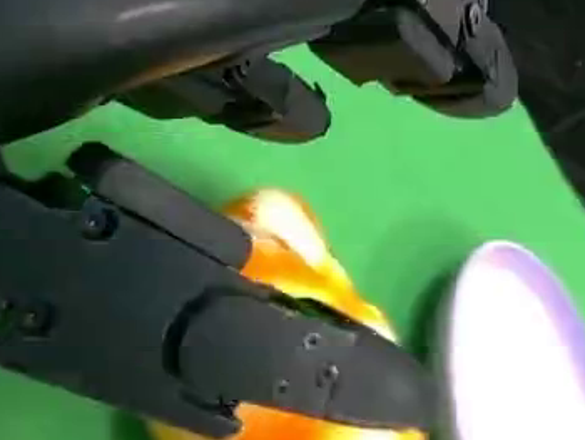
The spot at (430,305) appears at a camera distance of 31.2 centimeters.
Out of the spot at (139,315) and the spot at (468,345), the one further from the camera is the spot at (468,345).
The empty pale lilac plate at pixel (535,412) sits 34.6 centimeters from the camera.
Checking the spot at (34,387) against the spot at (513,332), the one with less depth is the spot at (34,387).
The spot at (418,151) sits 36.3 centimeters from the camera.
